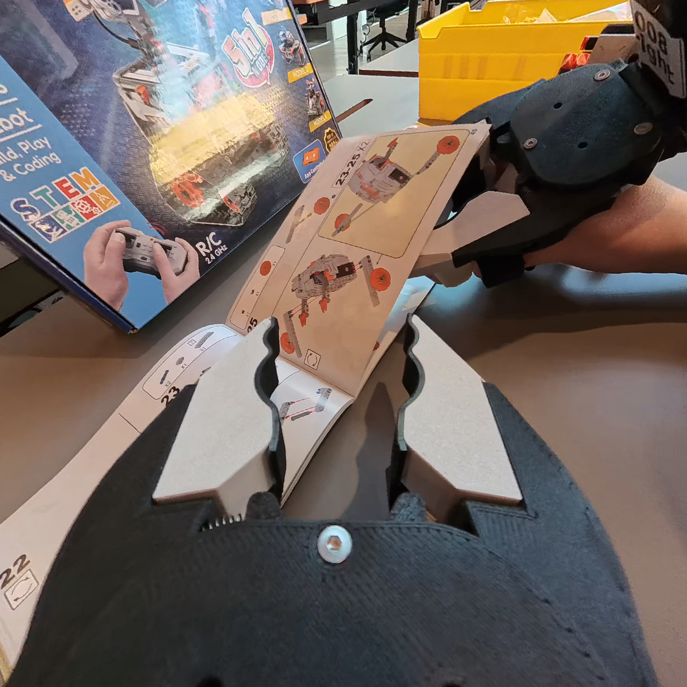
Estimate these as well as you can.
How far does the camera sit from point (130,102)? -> The camera is 7.5 inches from point (130,102).
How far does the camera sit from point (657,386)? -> The camera is 6.8 inches from point (657,386).
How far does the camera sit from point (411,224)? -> The camera is 6.8 inches from point (411,224).
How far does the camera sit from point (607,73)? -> The camera is 5.6 inches from point (607,73).
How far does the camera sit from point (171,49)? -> The camera is 8.1 inches from point (171,49).
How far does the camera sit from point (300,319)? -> The camera is 7.8 inches from point (300,319).
